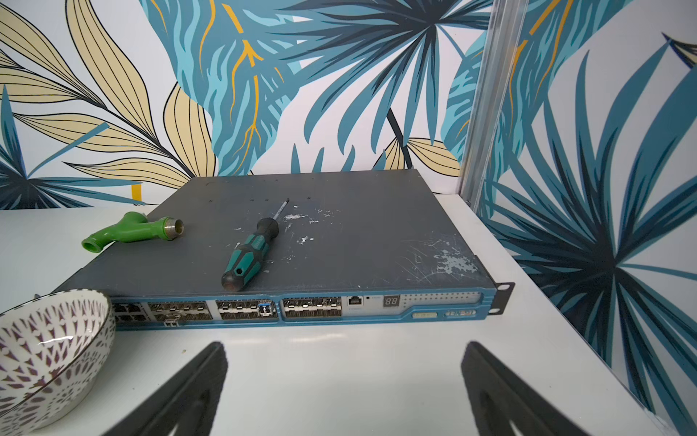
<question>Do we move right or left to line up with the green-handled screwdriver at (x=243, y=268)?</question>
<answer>left</answer>
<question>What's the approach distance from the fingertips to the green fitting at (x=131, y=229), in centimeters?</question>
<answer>19.9</answer>
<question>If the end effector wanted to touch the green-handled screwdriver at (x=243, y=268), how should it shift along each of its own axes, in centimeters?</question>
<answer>left 9.5, down 5.7, forward 12.1</answer>
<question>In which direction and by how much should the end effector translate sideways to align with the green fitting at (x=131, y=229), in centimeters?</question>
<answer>left 26.4</answer>
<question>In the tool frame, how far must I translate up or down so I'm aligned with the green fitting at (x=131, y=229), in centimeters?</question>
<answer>down 6.3</answer>
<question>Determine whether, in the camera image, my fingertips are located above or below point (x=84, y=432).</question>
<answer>above</answer>
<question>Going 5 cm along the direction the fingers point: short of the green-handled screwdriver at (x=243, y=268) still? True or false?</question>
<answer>true</answer>
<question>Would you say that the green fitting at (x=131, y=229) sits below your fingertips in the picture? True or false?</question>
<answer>false</answer>
